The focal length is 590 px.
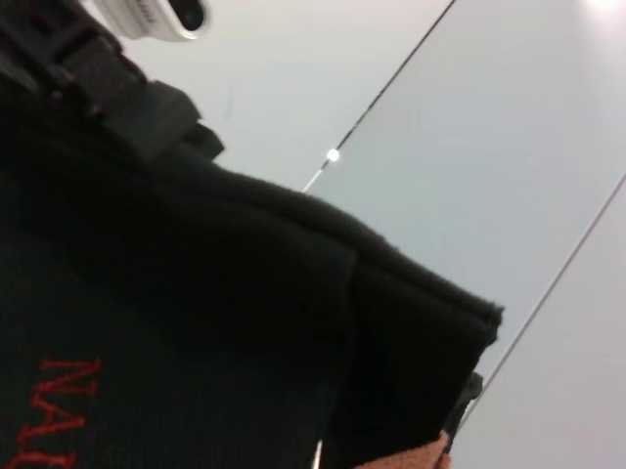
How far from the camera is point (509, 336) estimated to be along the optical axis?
0.54m

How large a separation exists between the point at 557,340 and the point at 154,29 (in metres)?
0.41

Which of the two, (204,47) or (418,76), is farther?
(418,76)

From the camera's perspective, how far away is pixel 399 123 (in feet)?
2.67

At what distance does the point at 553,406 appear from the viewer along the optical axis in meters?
0.48

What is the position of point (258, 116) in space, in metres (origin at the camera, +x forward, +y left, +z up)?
(0.763, 0.078, 0.154)

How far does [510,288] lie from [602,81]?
0.28m

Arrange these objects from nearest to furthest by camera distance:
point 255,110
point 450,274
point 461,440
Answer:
point 461,440, point 450,274, point 255,110

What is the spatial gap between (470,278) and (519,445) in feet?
0.57

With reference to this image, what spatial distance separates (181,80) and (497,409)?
1.609 feet

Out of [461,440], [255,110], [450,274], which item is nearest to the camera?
[461,440]

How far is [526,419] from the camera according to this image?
490 mm

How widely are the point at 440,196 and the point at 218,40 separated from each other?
32.1 centimetres

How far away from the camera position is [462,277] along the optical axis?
607mm

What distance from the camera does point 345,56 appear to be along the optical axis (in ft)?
2.69

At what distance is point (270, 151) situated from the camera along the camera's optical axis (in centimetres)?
78.3

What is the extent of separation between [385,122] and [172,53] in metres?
0.31

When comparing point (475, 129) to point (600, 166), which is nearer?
point (600, 166)

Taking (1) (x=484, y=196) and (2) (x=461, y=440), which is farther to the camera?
(1) (x=484, y=196)

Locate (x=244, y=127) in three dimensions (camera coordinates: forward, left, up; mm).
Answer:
(754, 96, 138)

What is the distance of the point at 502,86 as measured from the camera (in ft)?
2.47

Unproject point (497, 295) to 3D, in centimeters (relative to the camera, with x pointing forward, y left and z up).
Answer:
(57.4, -17.2, -5.8)

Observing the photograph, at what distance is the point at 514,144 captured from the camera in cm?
68.4
